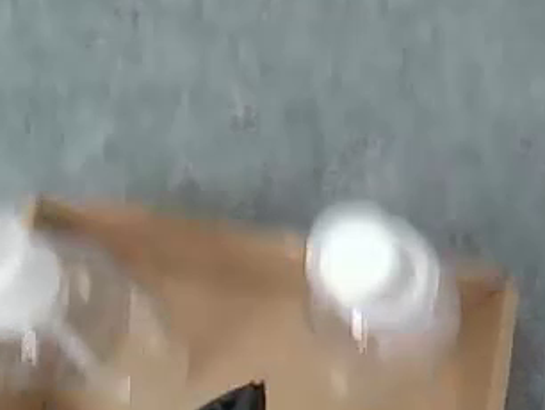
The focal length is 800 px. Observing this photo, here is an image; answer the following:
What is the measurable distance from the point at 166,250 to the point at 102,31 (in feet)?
0.57

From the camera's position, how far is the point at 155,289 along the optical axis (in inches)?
15.01

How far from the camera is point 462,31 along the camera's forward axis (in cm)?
46.2

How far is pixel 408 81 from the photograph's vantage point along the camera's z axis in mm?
451

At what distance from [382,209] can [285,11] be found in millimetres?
140

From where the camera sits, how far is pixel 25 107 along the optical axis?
18.09 inches

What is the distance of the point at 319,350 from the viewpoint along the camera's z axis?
365 mm

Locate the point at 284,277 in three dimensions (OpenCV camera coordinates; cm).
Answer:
(0.5, 3.2, 35.5)

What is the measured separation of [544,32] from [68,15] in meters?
0.27

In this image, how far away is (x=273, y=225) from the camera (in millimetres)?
417

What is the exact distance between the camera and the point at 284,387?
358 mm

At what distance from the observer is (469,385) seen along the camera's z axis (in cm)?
33.5

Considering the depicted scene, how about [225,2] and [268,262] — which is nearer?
[268,262]

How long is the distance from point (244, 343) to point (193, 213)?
0.283ft

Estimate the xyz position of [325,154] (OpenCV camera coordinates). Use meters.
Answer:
(0.028, -0.027, 0.433)

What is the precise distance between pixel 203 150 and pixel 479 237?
0.15 m

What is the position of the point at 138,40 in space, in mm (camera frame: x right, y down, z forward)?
(-75, -92, 477)

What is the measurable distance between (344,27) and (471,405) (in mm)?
238

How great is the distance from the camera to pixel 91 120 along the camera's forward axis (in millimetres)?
453

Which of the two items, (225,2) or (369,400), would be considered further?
(225,2)
